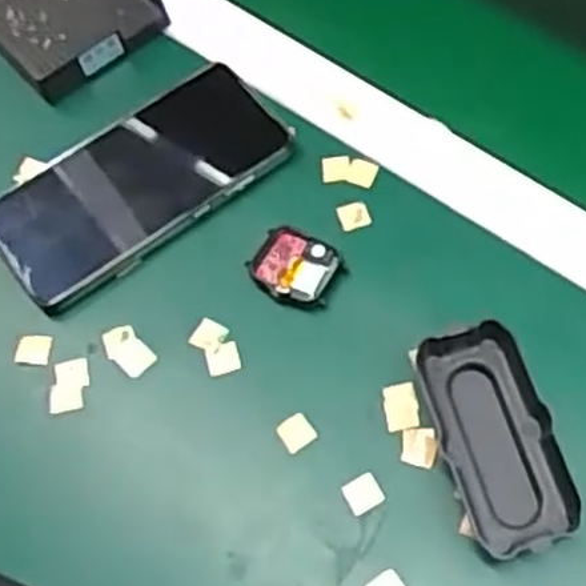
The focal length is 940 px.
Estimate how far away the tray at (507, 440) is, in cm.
45.4
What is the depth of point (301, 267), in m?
0.50
